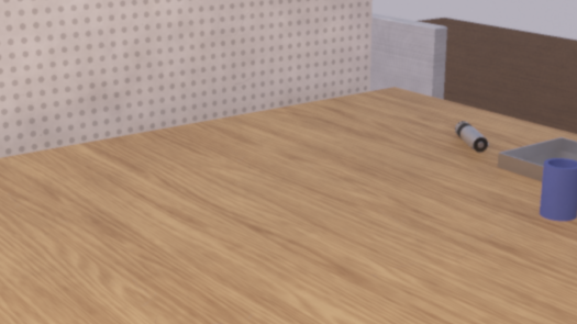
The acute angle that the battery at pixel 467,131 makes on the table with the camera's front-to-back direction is 7 deg.
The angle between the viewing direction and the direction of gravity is 73 deg.
